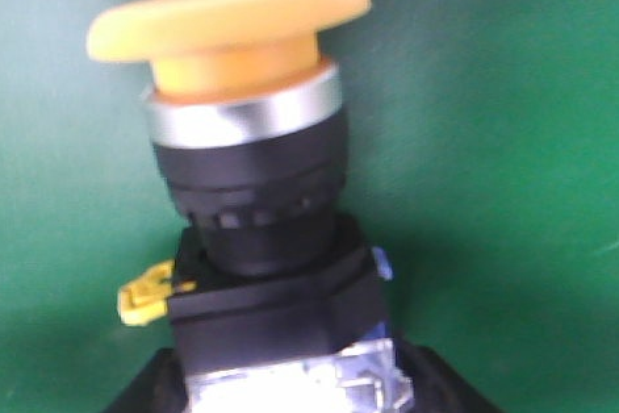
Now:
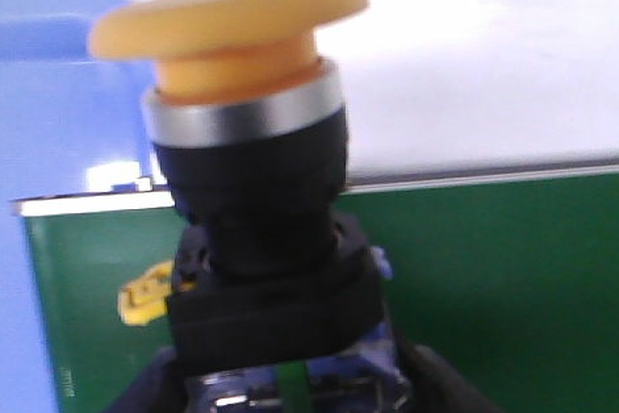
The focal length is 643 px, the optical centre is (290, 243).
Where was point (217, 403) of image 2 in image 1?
moved
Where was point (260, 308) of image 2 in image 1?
moved
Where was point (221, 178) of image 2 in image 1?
moved
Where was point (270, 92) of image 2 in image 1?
moved
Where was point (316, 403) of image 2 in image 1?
moved
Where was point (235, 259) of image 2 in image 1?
moved
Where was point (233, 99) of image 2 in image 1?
moved
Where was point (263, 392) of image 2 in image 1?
moved
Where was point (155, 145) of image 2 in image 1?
on the gripper
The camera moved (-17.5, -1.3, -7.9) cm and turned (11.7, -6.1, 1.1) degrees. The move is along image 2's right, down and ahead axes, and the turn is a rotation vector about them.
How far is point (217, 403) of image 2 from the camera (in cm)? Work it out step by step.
Match in image 1: it moved, so can't triangulate
Depth ~ 10.9 cm
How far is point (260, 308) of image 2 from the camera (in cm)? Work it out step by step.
Match in image 1: it moved, so can't triangulate
Depth ~ 10.1 cm
